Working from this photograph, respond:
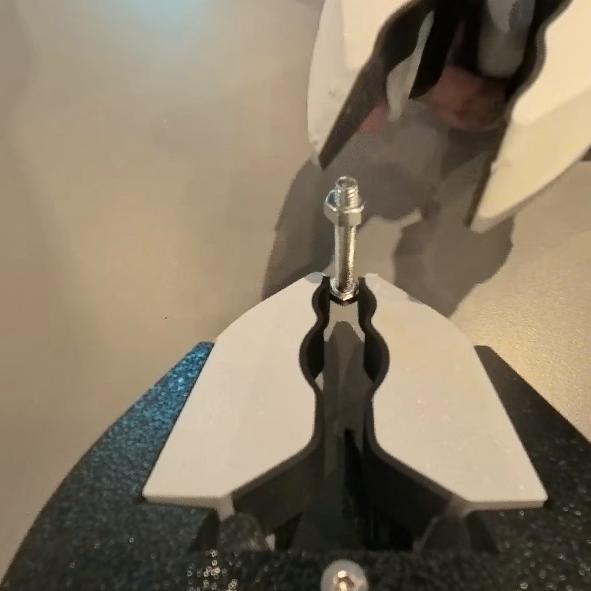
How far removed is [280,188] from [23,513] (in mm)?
164

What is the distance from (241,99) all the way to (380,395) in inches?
8.20

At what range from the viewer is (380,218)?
0.614ft

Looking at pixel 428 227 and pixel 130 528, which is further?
pixel 428 227

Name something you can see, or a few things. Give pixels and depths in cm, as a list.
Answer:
- silver nut (343, 215): 9.9 cm
- grey table (68, 164): 22.5 cm

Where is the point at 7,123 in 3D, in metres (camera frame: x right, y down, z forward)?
(-0.156, -0.094, 0.245)

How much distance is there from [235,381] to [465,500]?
0.162 feet

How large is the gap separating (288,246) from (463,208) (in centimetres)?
8.5

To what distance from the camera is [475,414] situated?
7.3 centimetres

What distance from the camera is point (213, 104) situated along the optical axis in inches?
9.26

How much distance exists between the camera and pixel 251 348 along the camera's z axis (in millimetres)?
95

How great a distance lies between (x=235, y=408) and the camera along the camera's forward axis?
8.0 centimetres

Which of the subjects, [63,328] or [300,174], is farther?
[300,174]

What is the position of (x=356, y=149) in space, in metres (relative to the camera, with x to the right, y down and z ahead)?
(0.033, -0.075, 0.208)

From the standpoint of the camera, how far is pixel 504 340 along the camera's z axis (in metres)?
0.153

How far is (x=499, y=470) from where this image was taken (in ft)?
0.208

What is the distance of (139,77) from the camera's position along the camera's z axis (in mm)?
252

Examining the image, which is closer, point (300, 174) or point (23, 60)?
point (300, 174)
